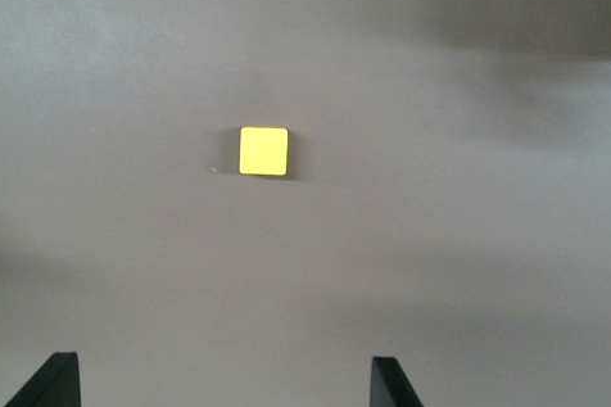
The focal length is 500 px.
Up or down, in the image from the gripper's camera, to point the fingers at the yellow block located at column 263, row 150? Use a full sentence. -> In the camera picture, the jaws need to travel toward the yellow block located at column 263, row 150 by going up.
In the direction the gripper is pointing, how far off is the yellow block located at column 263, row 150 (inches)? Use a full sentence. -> Projected onto the approach axis, the distance from the fingertips to the yellow block located at column 263, row 150 comes to 14.7 inches.
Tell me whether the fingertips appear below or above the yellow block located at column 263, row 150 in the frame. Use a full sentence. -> The fingertips appear below the yellow block located at column 263, row 150 in the frame.
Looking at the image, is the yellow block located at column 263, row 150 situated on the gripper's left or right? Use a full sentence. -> To reach the yellow block located at column 263, row 150, the hand has to go right.
